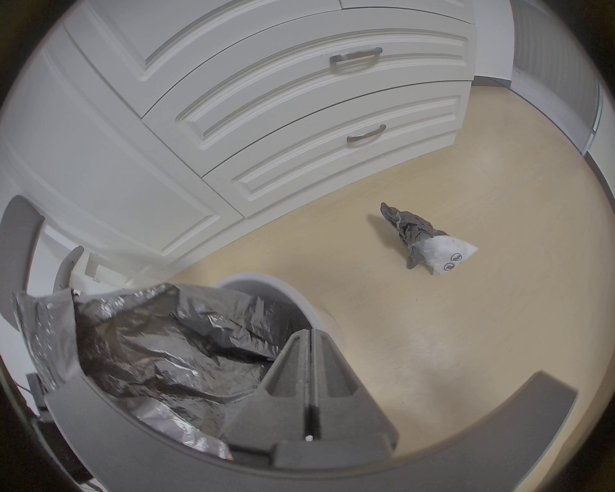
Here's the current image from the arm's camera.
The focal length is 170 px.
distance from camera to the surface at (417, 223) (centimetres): 27.1
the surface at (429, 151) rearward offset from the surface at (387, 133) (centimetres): 8.5
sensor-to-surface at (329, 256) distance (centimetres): 43.7
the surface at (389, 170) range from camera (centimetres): 48.1
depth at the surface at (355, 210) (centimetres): 46.6
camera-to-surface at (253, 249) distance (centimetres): 53.1
